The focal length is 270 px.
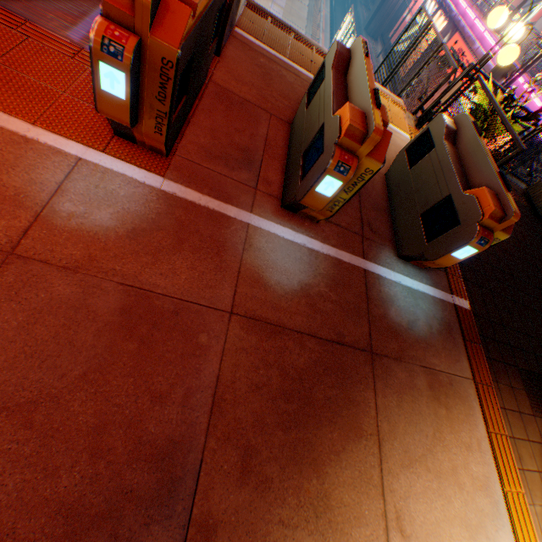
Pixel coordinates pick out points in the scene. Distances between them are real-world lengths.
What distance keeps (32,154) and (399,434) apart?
12.6ft

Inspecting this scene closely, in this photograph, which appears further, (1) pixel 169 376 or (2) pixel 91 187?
(2) pixel 91 187

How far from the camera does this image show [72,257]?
6.29 ft

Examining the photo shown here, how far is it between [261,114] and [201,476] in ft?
13.0

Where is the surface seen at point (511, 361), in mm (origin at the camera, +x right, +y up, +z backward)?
(3269, -1228, -3689)

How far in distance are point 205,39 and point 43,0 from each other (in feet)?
6.61

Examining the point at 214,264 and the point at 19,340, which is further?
the point at 214,264

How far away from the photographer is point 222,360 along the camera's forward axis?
2.05 metres

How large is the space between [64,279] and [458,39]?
2864 cm

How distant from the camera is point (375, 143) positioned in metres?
2.16

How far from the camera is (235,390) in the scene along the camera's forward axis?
1998 mm

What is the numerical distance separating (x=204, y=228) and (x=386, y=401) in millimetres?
2339

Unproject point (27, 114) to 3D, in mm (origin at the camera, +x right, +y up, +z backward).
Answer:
(-2007, 1288, -2234)

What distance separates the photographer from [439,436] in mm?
2613

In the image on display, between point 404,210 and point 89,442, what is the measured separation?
160 inches

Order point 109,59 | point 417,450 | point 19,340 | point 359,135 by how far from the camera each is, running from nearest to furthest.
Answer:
point 19,340, point 109,59, point 359,135, point 417,450

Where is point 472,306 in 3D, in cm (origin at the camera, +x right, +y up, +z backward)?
(287, -51, -386)

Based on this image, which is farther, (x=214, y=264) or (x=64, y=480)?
(x=214, y=264)

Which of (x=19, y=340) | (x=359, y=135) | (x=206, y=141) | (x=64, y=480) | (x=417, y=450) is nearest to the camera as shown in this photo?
(x=64, y=480)

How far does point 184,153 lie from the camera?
279 cm

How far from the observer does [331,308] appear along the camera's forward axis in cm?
273

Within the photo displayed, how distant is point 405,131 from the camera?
5688mm

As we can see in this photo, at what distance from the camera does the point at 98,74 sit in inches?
70.6
